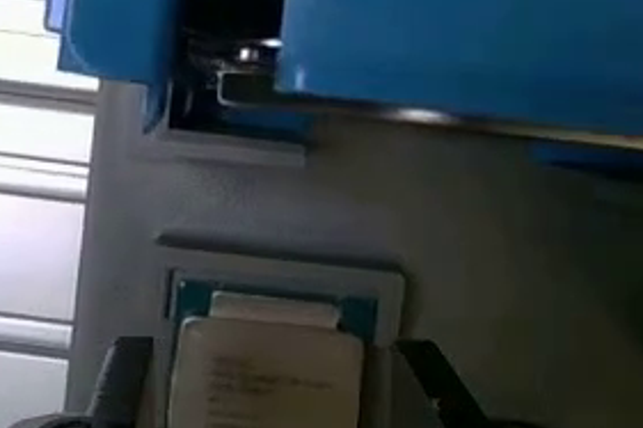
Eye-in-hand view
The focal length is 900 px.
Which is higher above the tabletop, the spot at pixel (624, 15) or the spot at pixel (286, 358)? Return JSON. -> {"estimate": "spot at pixel (624, 15)"}
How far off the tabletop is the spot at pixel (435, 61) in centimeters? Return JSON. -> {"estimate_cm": 16.0}
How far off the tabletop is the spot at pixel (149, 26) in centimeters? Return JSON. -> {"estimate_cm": 16.4}
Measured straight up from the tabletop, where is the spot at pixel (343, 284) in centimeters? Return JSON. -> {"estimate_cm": 1.6}
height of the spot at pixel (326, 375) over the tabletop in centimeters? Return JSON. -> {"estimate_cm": 2.1}
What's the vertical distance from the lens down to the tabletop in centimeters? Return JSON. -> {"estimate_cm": 21.8}
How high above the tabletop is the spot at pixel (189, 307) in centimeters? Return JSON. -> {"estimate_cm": 1.7}
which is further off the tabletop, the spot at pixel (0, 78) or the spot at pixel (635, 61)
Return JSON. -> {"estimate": "spot at pixel (635, 61)"}
